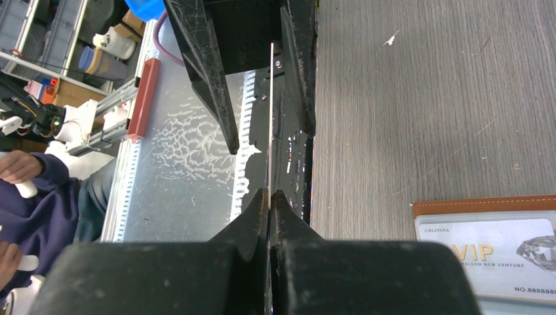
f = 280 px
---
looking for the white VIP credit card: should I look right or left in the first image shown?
right

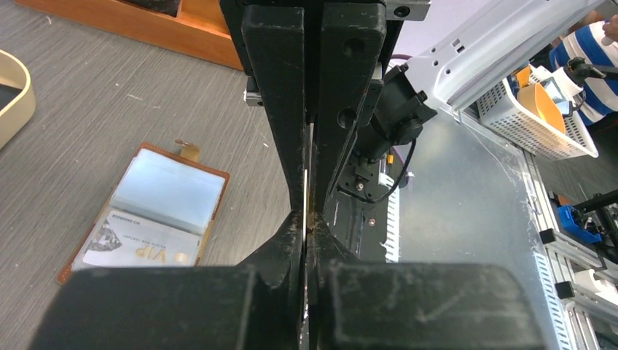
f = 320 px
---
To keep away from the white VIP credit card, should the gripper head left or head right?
right

